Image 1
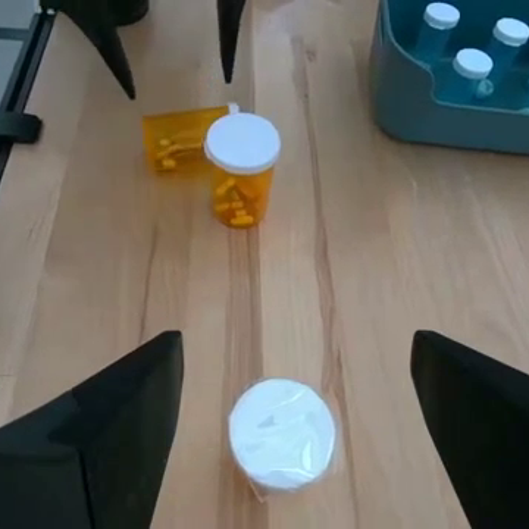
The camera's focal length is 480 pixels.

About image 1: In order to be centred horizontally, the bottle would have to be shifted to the left.
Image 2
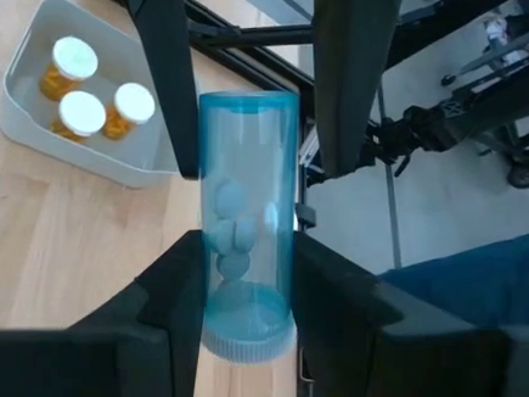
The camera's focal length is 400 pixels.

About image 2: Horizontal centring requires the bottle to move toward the right.
